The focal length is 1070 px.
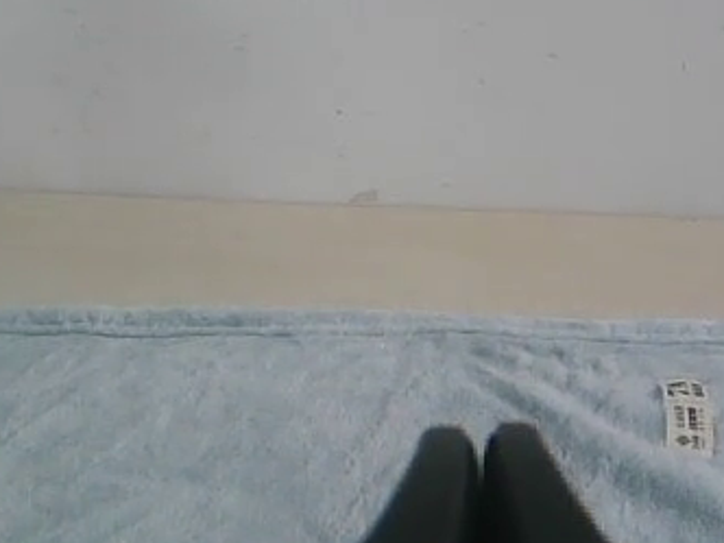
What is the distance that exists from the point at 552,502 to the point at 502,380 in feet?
1.41

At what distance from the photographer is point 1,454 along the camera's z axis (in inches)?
20.27

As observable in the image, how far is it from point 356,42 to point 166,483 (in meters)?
0.33

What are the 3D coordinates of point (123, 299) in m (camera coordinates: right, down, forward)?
(-0.137, 0.016, 0.647)

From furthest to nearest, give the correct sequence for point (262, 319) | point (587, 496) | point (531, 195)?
1. point (531, 195)
2. point (262, 319)
3. point (587, 496)

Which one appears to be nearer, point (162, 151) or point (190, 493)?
point (190, 493)

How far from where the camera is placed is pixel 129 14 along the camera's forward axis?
0.72 metres

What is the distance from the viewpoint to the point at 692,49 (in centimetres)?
62.5

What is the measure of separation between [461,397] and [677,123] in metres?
0.25

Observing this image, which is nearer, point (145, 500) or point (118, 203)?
point (145, 500)

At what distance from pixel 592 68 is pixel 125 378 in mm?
326

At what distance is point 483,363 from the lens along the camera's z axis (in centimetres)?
54.1

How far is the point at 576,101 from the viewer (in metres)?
0.66

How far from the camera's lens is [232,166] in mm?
761

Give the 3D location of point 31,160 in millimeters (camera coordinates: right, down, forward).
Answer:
(-234, -80, 802)

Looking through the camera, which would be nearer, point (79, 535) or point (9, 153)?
point (79, 535)

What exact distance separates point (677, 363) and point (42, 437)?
0.991ft

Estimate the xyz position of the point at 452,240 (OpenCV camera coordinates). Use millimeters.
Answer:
(57, -19, 678)

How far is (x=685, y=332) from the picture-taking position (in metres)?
0.54

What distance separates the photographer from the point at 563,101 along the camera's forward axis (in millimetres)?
665

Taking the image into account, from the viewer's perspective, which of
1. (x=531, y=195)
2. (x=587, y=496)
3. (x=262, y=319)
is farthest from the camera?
(x=531, y=195)

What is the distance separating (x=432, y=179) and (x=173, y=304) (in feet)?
0.63

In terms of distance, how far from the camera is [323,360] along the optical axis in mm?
559
